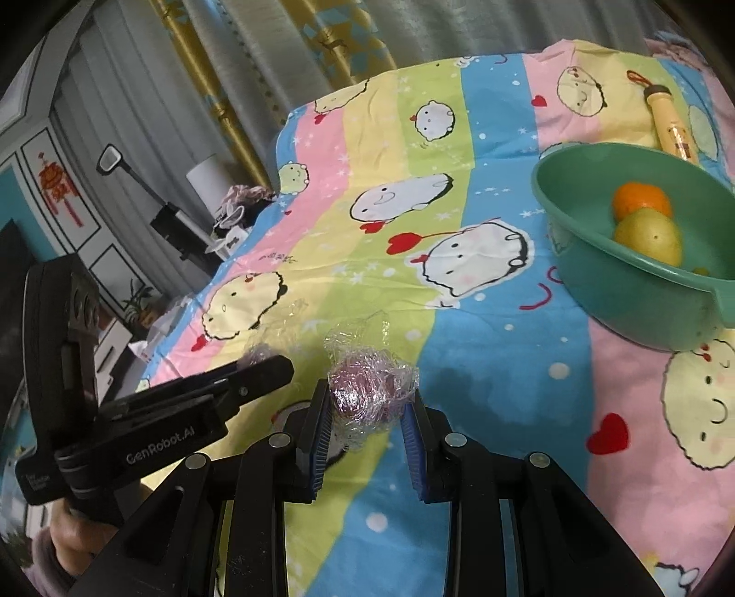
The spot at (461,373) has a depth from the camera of 16.9 cm.
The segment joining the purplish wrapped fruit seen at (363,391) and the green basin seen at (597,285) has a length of 13.8 cm.
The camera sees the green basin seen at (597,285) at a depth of 11.8 cm.
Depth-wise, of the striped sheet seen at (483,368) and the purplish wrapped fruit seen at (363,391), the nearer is the purplish wrapped fruit.
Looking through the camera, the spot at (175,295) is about 187.2 cm away.
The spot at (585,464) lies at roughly 9.5 cm from the camera.
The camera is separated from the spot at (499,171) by 34.8 cm.
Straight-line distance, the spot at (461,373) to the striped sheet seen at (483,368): 1.4 cm.
